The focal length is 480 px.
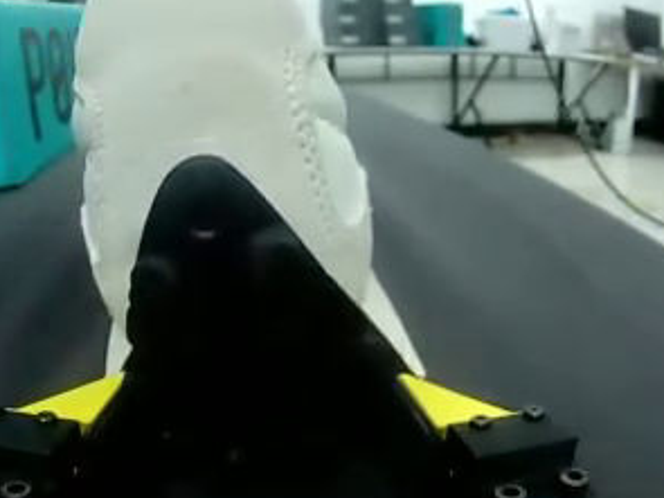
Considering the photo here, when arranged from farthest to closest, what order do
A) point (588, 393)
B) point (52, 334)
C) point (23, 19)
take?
1. point (23, 19)
2. point (52, 334)
3. point (588, 393)

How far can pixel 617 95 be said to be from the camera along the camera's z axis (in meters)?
3.418

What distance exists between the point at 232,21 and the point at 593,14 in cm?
431.9

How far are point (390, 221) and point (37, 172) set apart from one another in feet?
1.015

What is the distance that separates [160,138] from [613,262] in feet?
0.704

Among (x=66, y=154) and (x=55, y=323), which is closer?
(x=55, y=323)

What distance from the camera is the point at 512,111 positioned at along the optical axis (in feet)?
11.641

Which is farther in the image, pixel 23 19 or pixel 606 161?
pixel 606 161

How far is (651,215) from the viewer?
2207 mm

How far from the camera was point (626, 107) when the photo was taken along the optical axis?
10.453 feet

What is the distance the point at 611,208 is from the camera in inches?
90.11

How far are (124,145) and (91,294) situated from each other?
5.10 inches

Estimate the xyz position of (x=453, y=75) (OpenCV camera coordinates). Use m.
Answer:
(0.918, -1.237, 3.244)

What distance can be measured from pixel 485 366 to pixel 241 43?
0.399ft

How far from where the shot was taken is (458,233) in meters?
0.242

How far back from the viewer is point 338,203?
0.309 ft

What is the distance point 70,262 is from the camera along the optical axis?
212 millimetres

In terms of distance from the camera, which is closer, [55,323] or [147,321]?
[147,321]

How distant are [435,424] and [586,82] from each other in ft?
13.862

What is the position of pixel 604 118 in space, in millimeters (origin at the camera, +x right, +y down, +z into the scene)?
(2433, -1058, 3580)

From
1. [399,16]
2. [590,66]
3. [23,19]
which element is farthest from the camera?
[590,66]

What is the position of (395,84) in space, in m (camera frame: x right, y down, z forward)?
(0.471, -1.157, 3.238)

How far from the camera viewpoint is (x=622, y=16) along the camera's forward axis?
3.297 metres
